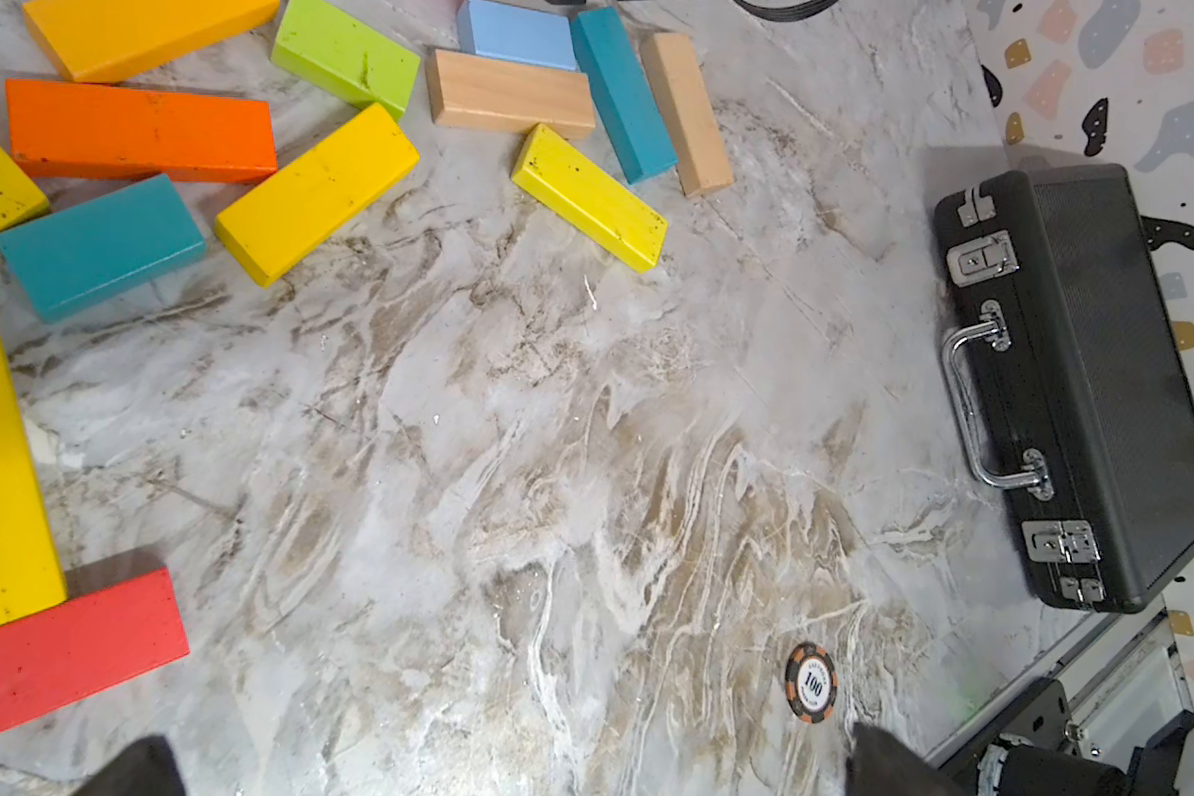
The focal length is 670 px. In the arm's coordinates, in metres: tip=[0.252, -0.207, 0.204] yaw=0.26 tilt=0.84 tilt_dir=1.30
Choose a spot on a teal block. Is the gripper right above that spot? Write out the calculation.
Teal block: pixel (105, 246)
Going straight down, the gripper lands at: (268, 633)
Gap right in the image ≈ -0.069 m
Gap up in the image ≈ 0.130 m
Image right, in the arm's axes = (cos(yaw), sin(yaw)) = (cos(0.26), sin(0.26)) = (0.966, 0.257)
Image up, in the arm's axes = (-sin(yaw), cos(yaw)) = (-0.257, 0.966)
Move = gap right * image right + gap up * image up = -0.069 * (0.966, 0.257) + 0.130 * (-0.257, 0.966) = (-0.100, 0.108) m
Goal = tip + move = (0.252, -0.207) + (-0.100, 0.108) = (0.152, -0.099) m
Length of the move = sqrt((-0.100)^2 + 0.108^2) = 0.147 m
Lined up (within 0.02 m)? 0.147 >= 0.02, so no
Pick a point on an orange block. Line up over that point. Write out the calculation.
Orange block: pixel (85, 129)
Going straight down, the gripper lands at: (268, 633)
Gap right in the image ≈ -0.080 m
Gap up in the image ≈ 0.171 m
Image right, in the arm's axes = (cos(yaw), sin(yaw)) = (cos(0.26), sin(0.26)) = (0.966, 0.257)
Image up, in the arm's axes = (-sin(yaw), cos(yaw)) = (-0.257, 0.966)
Move = gap right * image right + gap up * image up = -0.080 * (0.966, 0.257) + 0.171 * (-0.257, 0.966) = (-0.121, 0.145) m
Goal = tip + move = (0.252, -0.207) + (-0.121, 0.145) = (0.131, -0.062) m
Length of the move = sqrt((-0.121)^2 + 0.145^2) = 0.189 m
Already lined up (within 0.02 m)? 0.189 >= 0.02, so no
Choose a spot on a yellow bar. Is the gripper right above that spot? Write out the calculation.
Yellow bar: pixel (558, 175)
Going straight down, the gripper lands at: (268, 633)
Gap right in the image ≈ 0.123 m
Gap up in the image ≈ 0.203 m
Image right, in the arm's axes = (cos(yaw), sin(yaw)) = (cos(0.26), sin(0.26)) = (0.966, 0.257)
Image up, in the arm's axes = (-sin(yaw), cos(yaw)) = (-0.257, 0.966)
Move = gap right * image right + gap up * image up = 0.123 * (0.966, 0.257) + 0.203 * (-0.257, 0.966) = (0.067, 0.228) m
Goal = tip + move = (0.252, -0.207) + (0.067, 0.228) = (0.319, 0.021) m
Length of the move = sqrt(0.067^2 + 0.228^2) = 0.238 m
Lined up (within 0.02 m)? 0.238 >= 0.02, so no
